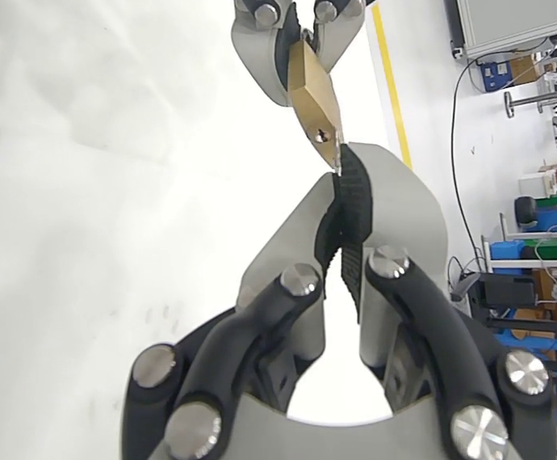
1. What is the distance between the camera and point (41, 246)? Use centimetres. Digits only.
21
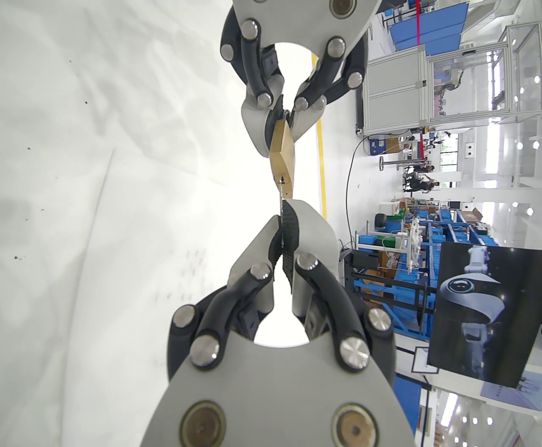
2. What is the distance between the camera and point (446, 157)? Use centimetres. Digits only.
537
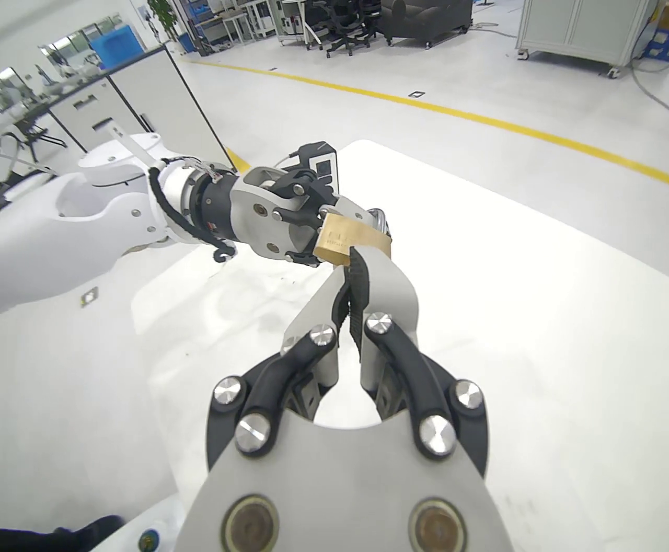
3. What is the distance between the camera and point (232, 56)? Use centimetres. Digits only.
446
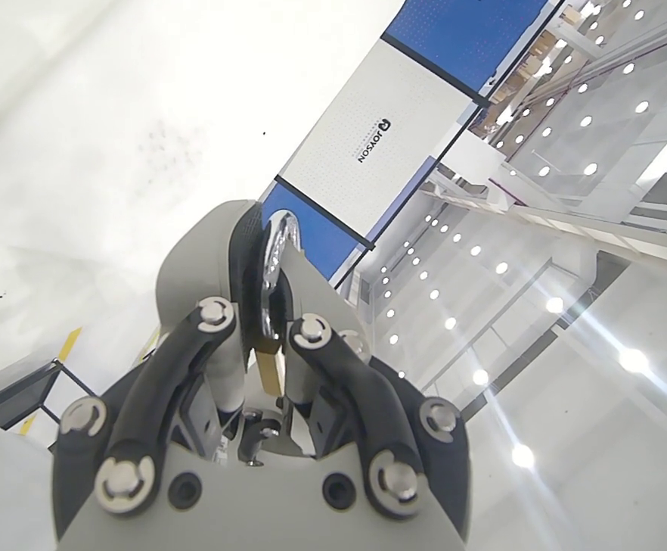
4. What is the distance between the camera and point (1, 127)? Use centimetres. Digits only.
13
